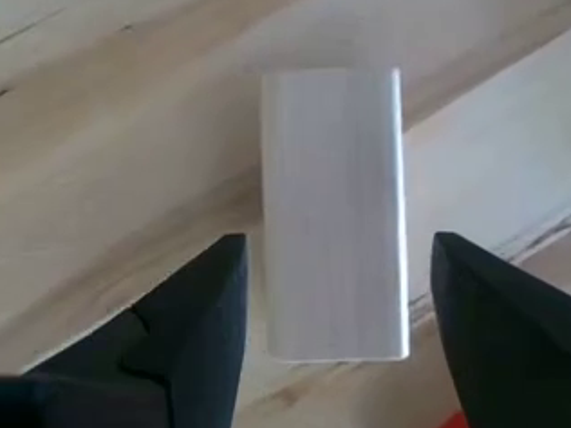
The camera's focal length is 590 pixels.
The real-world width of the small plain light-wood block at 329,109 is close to 2.9 cm.
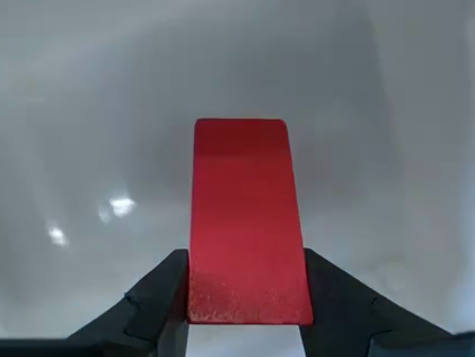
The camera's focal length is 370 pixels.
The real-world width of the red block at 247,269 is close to 2.9 cm.
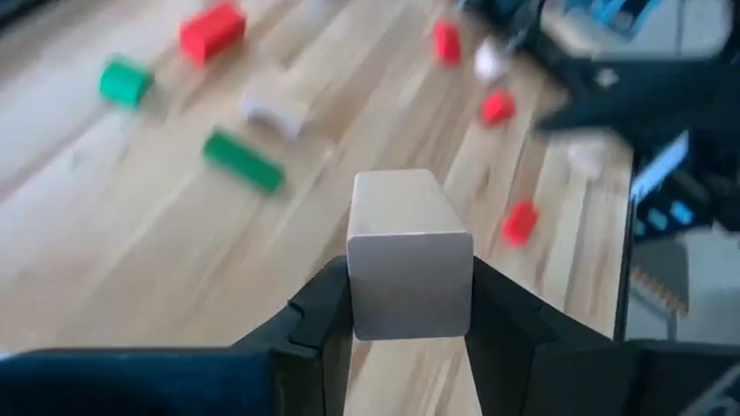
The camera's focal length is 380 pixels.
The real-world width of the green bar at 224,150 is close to 2.8 cm.
